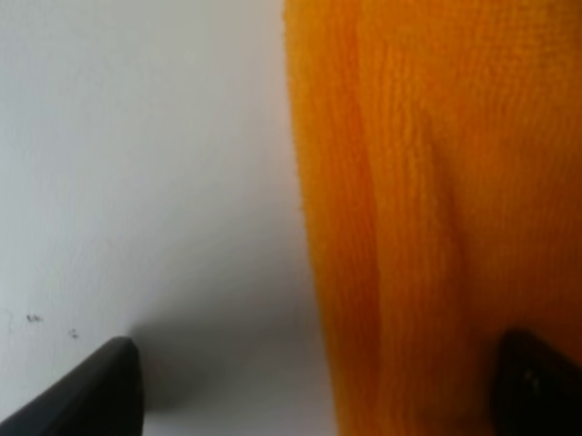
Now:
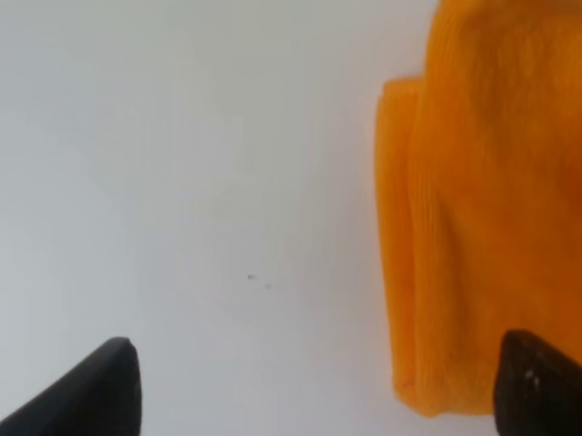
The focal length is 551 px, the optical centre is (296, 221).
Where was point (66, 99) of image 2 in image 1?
out of view
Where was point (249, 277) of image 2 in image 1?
[43, 320]
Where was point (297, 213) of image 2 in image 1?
[135, 181]
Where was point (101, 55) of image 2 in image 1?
out of view
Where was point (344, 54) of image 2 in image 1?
out of view
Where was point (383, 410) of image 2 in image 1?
out of view
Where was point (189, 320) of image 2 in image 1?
out of view
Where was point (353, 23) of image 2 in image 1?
out of view
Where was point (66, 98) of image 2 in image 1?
out of view
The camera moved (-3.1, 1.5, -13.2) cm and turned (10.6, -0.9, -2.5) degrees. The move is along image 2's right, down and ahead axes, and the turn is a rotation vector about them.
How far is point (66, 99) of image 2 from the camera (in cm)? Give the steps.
In image 1: out of view, so can't triangulate
Depth ~ 23.1 cm
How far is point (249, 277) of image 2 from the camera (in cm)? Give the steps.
In image 1: (43, 320)
Lens distortion: small
With the camera's turn undone = (43, 320) rotated by (-10.6, 0.9, 2.5) degrees = (34, 417)
Disparity in x = 34 - 249 = -215 px
Pixels from centre = 34 - 296 = -262 px
Depth = (focal length * move right - pixels from centre * move ahead) / disparity = (551 * (-3.1) - (-262) * (-13.2)) / (-215) = (-1708.1 - 3458.4) / (-215) = -5166.5 / (-215) = 24.0 cm
